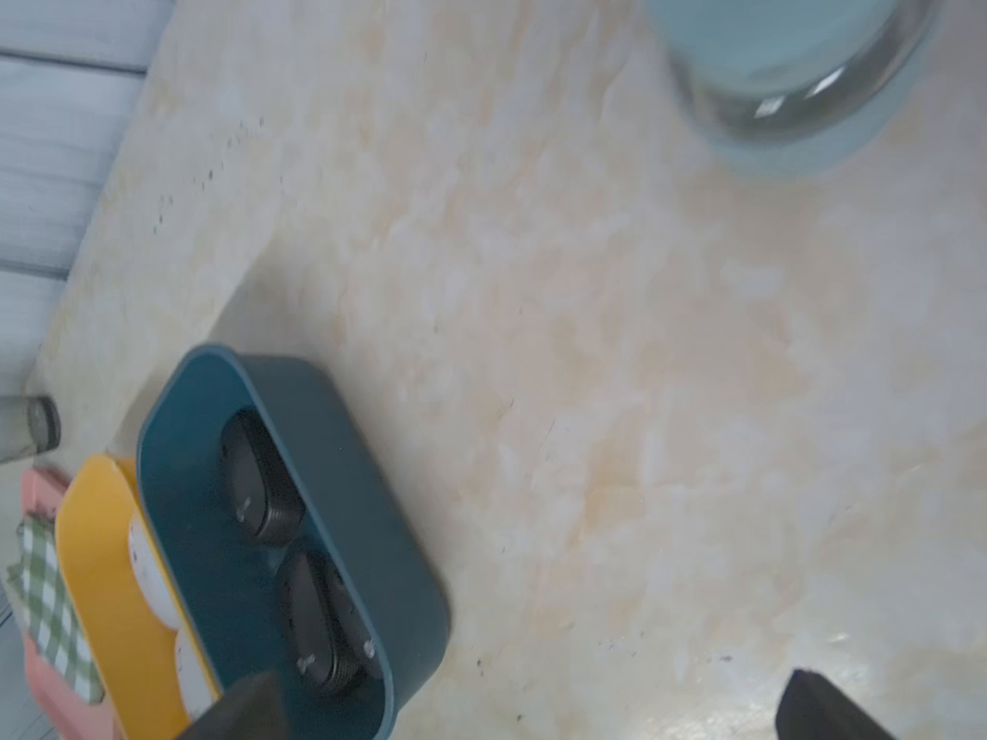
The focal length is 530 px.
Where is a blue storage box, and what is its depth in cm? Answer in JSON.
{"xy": [219, 567], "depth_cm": 36.3}
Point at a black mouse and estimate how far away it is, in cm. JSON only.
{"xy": [266, 502], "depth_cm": 34.7}
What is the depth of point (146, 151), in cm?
43.2
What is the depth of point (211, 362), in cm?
33.1
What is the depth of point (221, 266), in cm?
40.1
